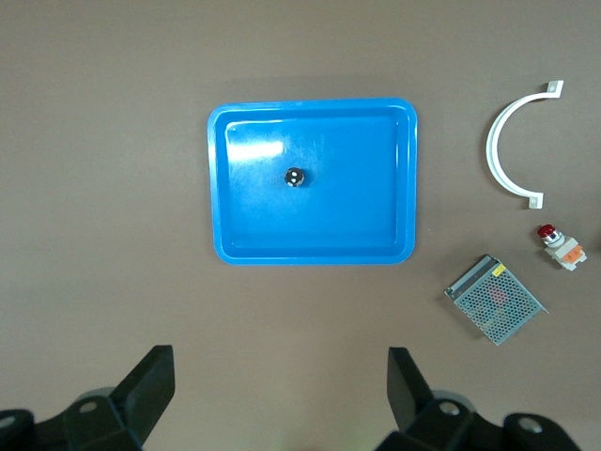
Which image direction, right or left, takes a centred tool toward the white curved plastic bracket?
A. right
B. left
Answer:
A
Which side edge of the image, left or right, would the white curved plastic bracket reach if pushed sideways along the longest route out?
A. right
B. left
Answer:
B
